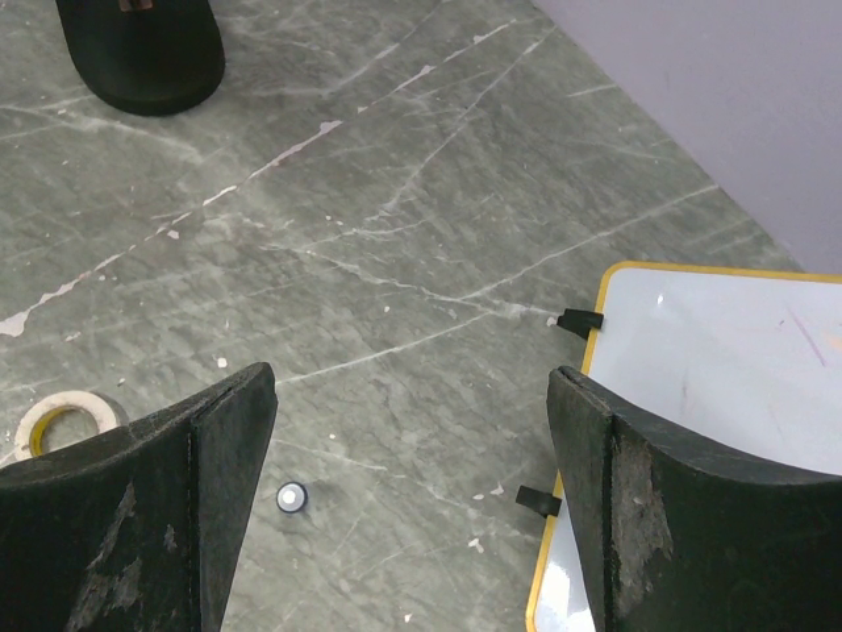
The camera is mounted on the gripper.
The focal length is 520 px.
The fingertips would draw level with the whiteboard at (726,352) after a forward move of 13.3 cm.
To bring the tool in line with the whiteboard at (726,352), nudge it right.
